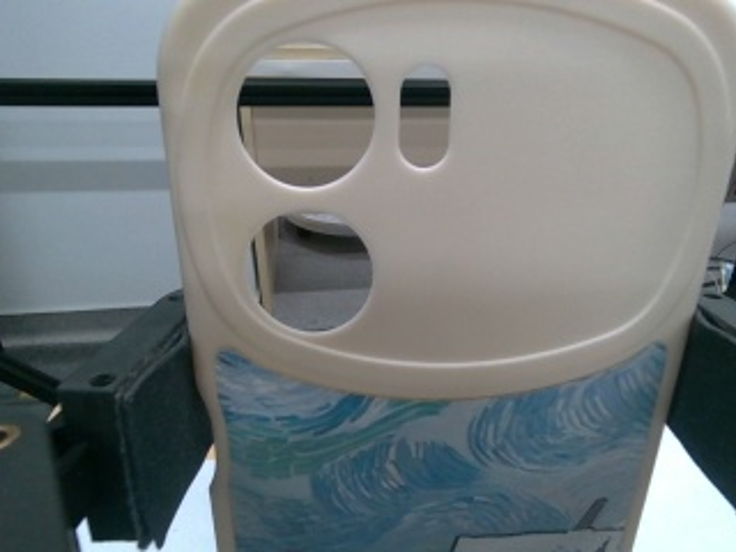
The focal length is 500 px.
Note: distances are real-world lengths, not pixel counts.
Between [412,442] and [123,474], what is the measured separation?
41 millimetres

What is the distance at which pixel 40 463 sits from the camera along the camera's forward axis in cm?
5.8

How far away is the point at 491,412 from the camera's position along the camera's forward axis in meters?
0.076

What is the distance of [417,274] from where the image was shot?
0.071 meters

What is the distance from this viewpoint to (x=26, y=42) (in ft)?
3.462

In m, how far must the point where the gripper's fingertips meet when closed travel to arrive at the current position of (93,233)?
1.362

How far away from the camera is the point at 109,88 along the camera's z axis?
85.1 cm

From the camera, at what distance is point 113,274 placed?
134.1 centimetres

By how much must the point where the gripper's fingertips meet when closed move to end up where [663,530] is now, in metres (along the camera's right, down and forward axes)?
(0.146, 0.130, 0.149)

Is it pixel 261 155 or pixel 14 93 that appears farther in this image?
pixel 261 155

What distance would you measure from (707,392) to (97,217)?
139.3 centimetres

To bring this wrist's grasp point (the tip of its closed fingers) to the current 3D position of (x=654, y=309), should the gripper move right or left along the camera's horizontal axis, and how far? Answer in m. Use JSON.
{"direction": "right", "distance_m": 0.030}

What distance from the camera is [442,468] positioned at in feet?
0.261

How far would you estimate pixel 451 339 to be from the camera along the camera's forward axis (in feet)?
0.242

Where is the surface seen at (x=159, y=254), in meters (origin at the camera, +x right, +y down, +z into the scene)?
(-0.545, -0.057, 1.328)

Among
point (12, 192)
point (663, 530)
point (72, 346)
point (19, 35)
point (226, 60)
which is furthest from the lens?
point (72, 346)

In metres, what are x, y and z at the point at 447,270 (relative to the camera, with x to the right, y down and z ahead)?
(0.011, -0.001, 0.071)

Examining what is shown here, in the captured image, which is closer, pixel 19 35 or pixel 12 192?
pixel 19 35

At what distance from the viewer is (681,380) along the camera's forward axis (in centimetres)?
8.1

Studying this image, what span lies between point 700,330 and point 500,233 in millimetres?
37

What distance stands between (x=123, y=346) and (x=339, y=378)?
1.26 inches

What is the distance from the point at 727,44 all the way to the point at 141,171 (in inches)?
51.78

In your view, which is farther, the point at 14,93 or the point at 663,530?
the point at 14,93

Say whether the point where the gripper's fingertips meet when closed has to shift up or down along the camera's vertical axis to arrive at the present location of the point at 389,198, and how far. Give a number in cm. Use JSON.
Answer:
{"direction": "up", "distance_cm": 1.8}

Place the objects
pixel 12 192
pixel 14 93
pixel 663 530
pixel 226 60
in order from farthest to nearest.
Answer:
pixel 12 192
pixel 14 93
pixel 663 530
pixel 226 60

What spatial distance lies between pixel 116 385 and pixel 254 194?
0.099ft

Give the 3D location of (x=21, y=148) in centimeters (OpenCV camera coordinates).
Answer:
(-79.1, -29.2, 116.2)
